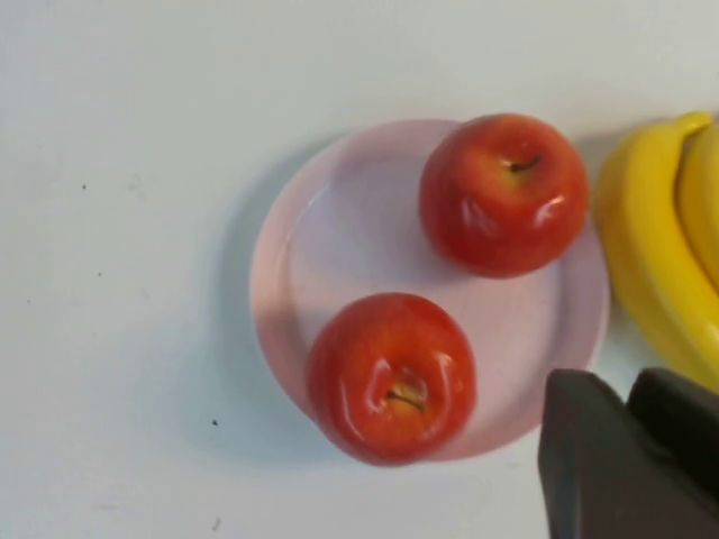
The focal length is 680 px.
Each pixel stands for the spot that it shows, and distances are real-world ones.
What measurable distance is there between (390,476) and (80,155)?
0.26 m

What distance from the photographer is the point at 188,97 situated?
40.7cm

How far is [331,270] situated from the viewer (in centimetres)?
37.5

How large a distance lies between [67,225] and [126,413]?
11.5 cm

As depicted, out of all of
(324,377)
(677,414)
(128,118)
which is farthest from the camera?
(128,118)

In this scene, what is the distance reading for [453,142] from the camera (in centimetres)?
31.9

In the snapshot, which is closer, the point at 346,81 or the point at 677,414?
the point at 677,414

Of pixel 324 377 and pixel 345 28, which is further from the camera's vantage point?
pixel 345 28

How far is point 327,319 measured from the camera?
369 mm

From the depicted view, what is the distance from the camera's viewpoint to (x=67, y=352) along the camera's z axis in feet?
1.24

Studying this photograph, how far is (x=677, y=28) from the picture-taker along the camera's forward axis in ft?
1.30

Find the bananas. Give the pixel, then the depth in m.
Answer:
[663,248], 0.331 m

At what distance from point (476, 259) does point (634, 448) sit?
0.24 m

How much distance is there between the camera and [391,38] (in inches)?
16.01

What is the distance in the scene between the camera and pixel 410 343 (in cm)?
28.6

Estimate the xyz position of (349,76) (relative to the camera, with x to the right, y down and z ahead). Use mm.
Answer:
(-3, -120, 403)

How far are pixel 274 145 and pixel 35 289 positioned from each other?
15.8 centimetres

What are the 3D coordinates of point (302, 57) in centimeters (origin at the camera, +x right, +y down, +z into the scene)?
(-3.1, -13.2, 40.8)
